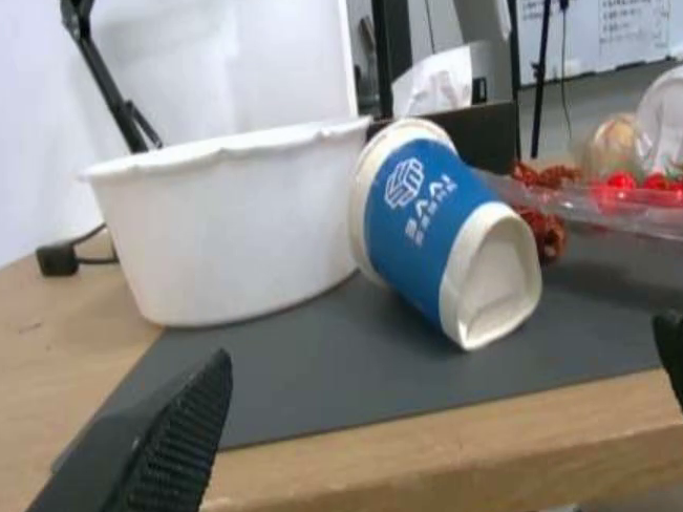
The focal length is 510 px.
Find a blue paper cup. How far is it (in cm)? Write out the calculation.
Position in the image: (436, 238)
Endpoints: (361, 153), (516, 328)
Span in pixels = √((516 − 361)² + (328 − 153)²) = 234 px
True span ≈ 12.7 cm
Distance from the camera = focal length × true span / span in pixels = 510 × 12.7 / 234 = 27.7 cm
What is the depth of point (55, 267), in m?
0.564
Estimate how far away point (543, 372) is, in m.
0.235
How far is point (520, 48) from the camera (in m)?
2.455
